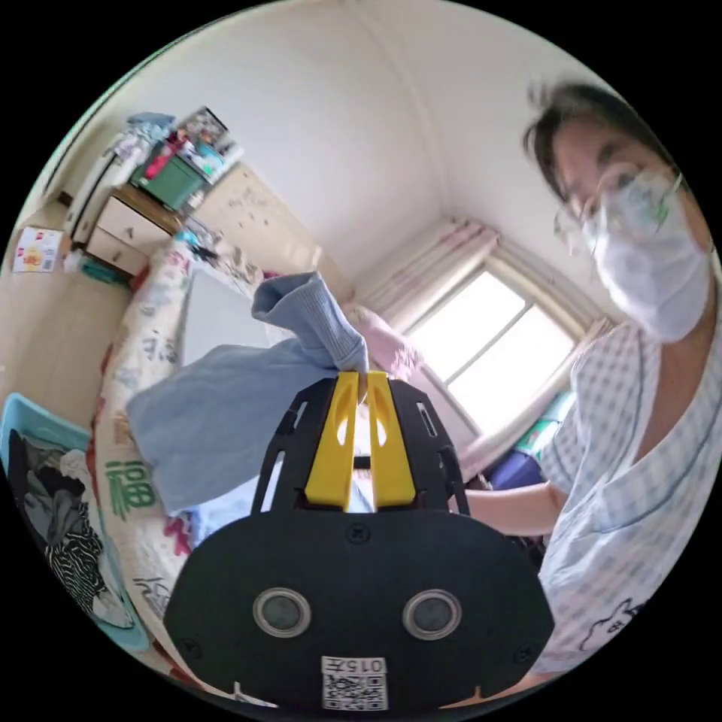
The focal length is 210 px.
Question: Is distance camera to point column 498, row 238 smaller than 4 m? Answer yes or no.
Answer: yes

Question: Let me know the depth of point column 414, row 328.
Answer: 2.70 m

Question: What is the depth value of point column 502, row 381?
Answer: 2.10 m

